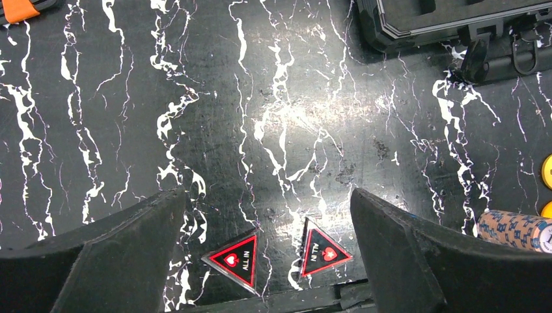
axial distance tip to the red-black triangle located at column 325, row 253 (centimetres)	3.7
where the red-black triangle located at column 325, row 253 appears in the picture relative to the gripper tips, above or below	below
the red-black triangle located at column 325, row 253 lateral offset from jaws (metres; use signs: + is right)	0.063
